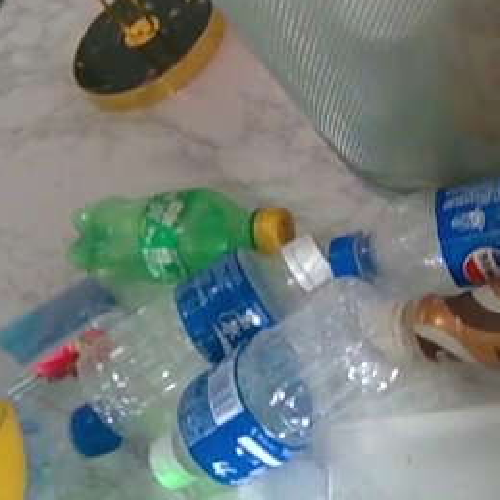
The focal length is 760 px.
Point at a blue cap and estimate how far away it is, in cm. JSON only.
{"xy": [93, 439], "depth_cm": 44.8}
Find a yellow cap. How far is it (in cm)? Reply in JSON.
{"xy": [272, 222], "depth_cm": 47.4}
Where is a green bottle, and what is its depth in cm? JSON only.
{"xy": [166, 237], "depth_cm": 48.3}
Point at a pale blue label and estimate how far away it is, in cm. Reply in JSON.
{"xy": [477, 231], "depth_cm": 39.8}
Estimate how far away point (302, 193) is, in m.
0.534
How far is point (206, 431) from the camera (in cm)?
38.7
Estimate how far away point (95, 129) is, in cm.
67.7
